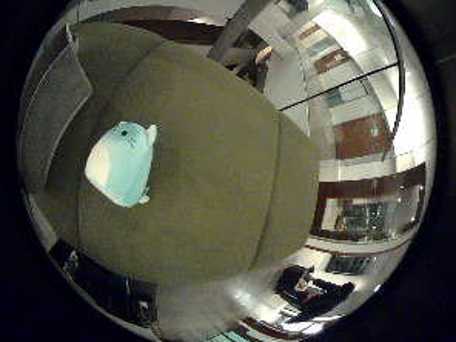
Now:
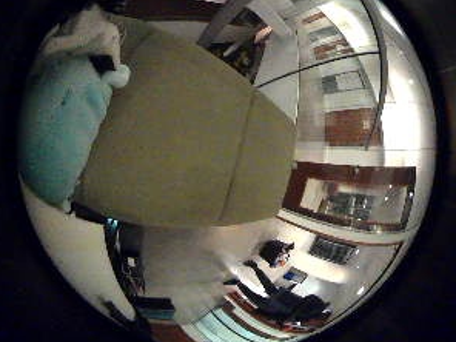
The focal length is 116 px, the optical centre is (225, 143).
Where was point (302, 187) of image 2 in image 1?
[323, 208]
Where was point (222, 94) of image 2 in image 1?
[250, 122]
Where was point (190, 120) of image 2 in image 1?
[216, 159]
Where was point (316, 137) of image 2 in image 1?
[328, 154]
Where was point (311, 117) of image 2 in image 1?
[322, 134]
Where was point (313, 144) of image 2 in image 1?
[325, 161]
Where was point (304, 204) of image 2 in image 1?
[320, 224]
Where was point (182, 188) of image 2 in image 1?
[209, 247]
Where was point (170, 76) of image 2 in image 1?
[186, 98]
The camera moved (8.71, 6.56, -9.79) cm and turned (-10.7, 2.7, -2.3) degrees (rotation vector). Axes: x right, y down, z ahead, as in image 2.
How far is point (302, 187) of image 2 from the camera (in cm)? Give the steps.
In image 1: (323, 208)
Lens distortion: too large to triangulate
Estimated depth ≈ 151.3 cm
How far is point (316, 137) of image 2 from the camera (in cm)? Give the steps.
In image 1: (328, 154)
Lens distortion: too large to triangulate
Estimated depth ≈ 167.2 cm
